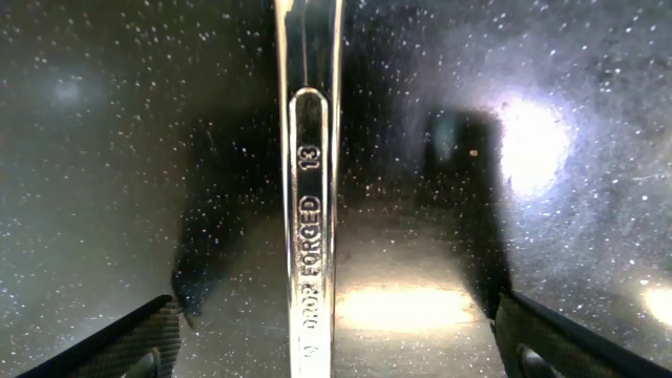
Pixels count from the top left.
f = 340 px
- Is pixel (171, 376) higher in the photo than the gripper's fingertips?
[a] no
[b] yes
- a
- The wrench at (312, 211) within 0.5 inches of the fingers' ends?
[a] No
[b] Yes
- a
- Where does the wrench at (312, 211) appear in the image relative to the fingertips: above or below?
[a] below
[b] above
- b
